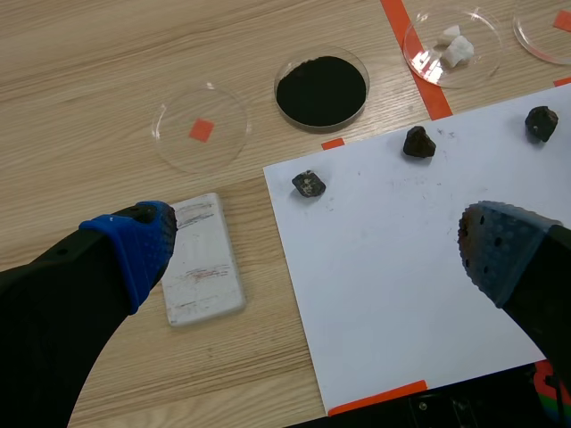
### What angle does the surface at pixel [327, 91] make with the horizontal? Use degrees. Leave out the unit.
2

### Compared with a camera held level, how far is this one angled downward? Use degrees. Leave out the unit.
72

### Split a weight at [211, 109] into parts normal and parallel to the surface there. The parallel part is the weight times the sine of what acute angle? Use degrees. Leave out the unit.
0

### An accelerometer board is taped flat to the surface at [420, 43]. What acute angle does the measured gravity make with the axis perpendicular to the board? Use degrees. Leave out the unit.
1

